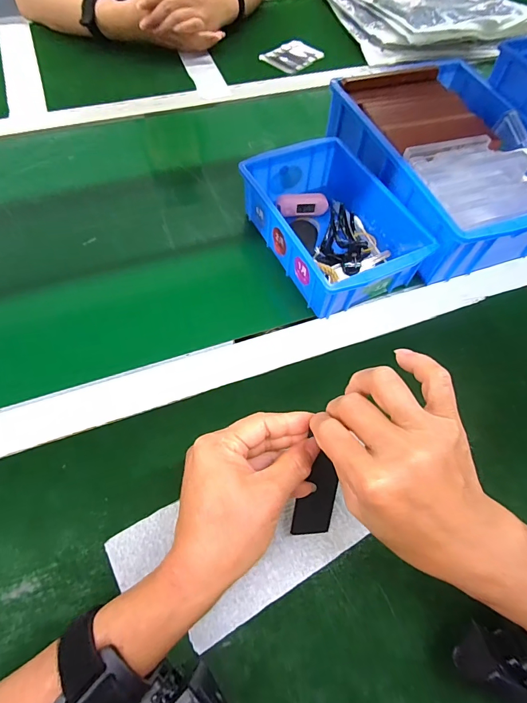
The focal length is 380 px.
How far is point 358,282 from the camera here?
1.145 ft

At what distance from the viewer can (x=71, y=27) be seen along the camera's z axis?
0.620 metres

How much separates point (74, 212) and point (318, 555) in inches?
17.89

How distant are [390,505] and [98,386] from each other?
271 mm

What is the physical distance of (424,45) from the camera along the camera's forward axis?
0.645 metres

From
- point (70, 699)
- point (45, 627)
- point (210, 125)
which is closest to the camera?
point (70, 699)

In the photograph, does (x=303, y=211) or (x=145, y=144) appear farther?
(x=145, y=144)

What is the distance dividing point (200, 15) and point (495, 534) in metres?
0.757

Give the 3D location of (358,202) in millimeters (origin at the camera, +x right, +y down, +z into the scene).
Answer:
(114, -179, 455)

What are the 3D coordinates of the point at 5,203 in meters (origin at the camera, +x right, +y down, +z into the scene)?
(-0.311, -0.178, 0.457)

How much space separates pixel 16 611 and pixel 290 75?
2.482 feet

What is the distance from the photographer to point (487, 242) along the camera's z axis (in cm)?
39.3

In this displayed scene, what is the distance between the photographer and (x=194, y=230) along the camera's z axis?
453 mm

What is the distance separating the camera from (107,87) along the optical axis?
58.4cm

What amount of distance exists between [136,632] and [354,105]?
52.9 centimetres

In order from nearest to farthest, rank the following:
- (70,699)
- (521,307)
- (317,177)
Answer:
(70,699) < (521,307) < (317,177)

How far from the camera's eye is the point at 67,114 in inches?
21.13

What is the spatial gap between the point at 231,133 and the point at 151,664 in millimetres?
587

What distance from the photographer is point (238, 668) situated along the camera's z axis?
0.256 meters

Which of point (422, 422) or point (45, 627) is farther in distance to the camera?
point (45, 627)

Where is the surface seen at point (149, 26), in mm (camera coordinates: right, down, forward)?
(-175, -500, 584)

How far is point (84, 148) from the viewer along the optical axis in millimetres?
503
